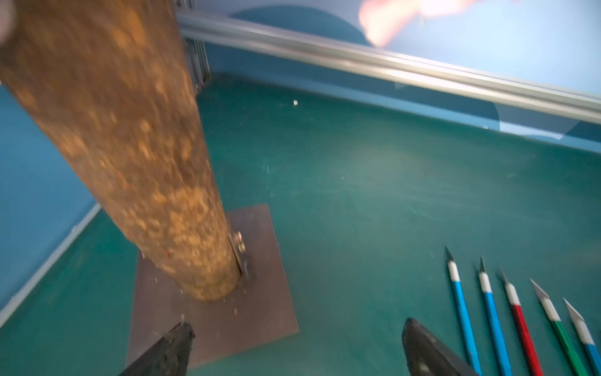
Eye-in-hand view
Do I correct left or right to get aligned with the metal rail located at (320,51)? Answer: Right
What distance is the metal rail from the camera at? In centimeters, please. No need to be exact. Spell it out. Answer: Thirty-five centimetres
